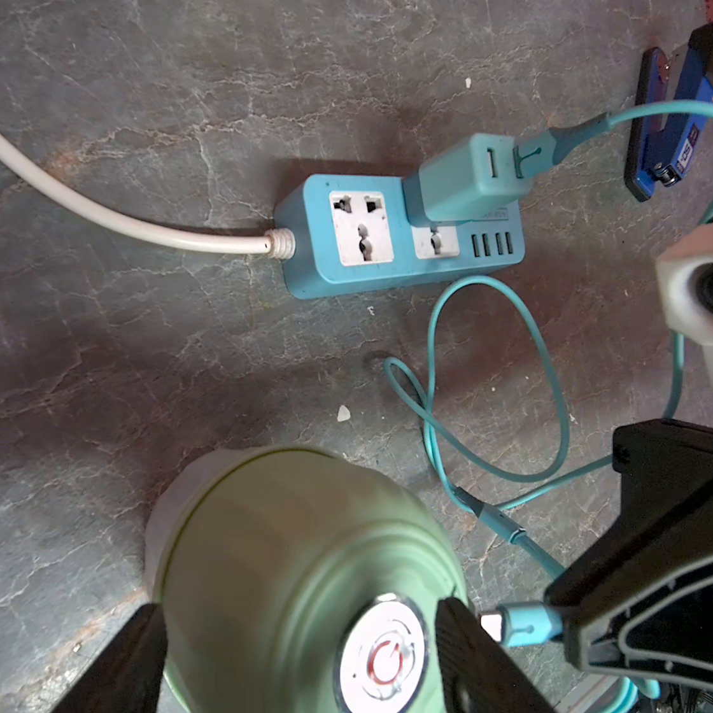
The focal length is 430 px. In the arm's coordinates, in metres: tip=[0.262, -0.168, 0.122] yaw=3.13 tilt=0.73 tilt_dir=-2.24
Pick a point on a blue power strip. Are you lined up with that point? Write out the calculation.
Blue power strip: pixel (362, 250)
Going straight down, the gripper lands at: (301, 621)
Gap right in the picture ≈ 0.079 m
Gap up in the picture ≈ 0.120 m
Picture right, in the arm's axes = (cos(yaw), sin(yaw)) = (cos(3.13), sin(3.13)) = (-1.000, 0.012)
Picture up, in the arm's axes = (-sin(yaw), cos(yaw)) = (-0.012, -1.000)
Move = gap right × picture right + gap up × picture up = 0.079 × (-1.000, 0.012) + 0.120 × (-0.012, -1.000) = (-0.080, -0.119) m
Goal = tip + move = (0.262, -0.168) + (-0.080, -0.119) = (0.182, -0.287) m
Length of the move = √((-0.080)² + (-0.119)²) = 0.143 m
Lined up (within 0.02 m)? 0.143 ≥ 0.02, so no
